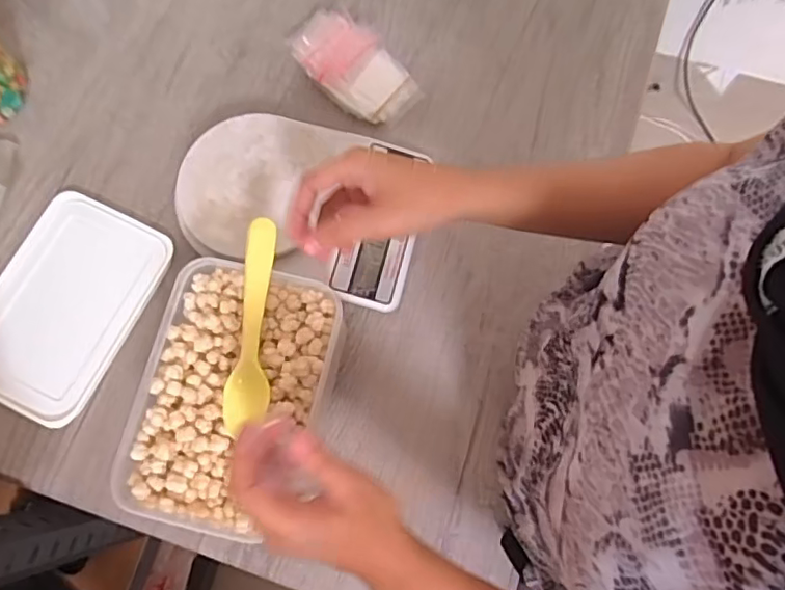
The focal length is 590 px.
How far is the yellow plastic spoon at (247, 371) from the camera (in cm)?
42.1
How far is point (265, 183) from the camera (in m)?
0.501
